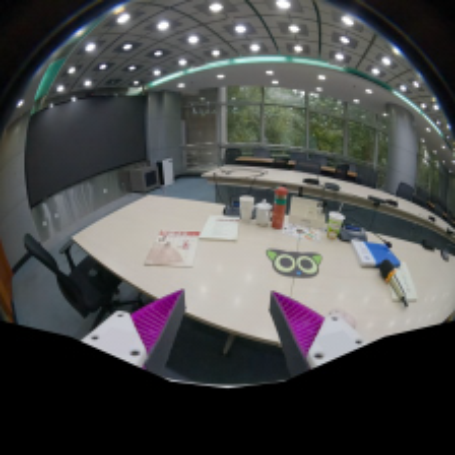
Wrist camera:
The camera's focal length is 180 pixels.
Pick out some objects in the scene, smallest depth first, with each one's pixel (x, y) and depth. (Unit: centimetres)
- green black eye mask: [293, 265]; 66.9 cm
- white paper cup: [336, 220]; 76.5 cm
- red white magazine: [171, 248]; 76.9 cm
- red thermos bottle: [281, 193]; 85.7 cm
- white lidded mug: [263, 210]; 91.7 cm
- white lidded mug: [246, 204]; 94.6 cm
- white paper booklet: [216, 226]; 94.7 cm
- black office chair: [366, 175]; 251.2 cm
- black office chair: [342, 169]; 256.6 cm
- black office chair: [303, 165]; 274.2 cm
- black office chair: [263, 153]; 436.6 cm
- black office chair: [232, 153]; 470.3 cm

